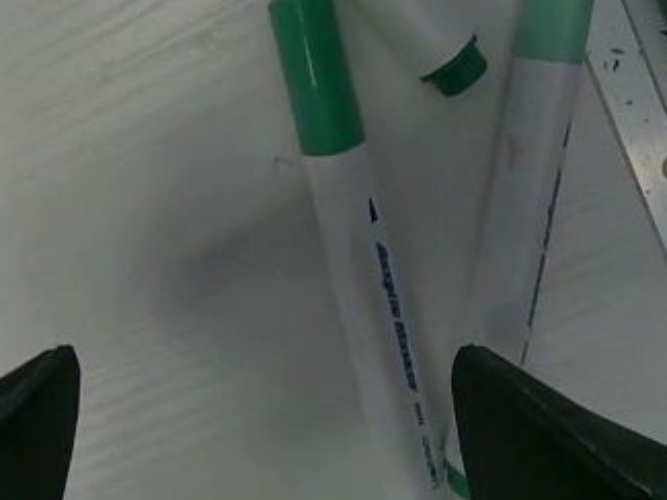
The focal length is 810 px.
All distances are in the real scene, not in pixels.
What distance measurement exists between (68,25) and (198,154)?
36 mm

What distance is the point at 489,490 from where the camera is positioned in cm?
12.6

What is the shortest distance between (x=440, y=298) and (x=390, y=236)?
0.017 metres

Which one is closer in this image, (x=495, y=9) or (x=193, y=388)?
(x=495, y=9)

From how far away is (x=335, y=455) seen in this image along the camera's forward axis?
7.19 inches

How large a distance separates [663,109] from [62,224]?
13.3 centimetres

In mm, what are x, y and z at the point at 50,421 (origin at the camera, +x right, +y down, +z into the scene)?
(-45, 27, 125)

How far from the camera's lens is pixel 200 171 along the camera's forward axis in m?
0.165

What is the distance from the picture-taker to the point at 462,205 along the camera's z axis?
166 mm

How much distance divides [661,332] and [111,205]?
11.9 centimetres

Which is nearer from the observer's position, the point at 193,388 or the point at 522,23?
the point at 522,23

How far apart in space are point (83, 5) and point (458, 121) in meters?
0.078

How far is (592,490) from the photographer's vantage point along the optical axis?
0.088m

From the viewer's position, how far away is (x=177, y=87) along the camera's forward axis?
0.160 metres

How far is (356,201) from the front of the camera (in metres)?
0.160

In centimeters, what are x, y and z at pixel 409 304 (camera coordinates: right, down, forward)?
(1.6, 1.1, 17.2)

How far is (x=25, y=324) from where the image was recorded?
17.4cm

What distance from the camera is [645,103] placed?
0.179 metres

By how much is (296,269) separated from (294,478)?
0.050 meters

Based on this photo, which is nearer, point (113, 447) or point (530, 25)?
point (530, 25)

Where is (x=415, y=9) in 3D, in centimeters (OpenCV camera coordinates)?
(1.5, -4.5, 15.2)
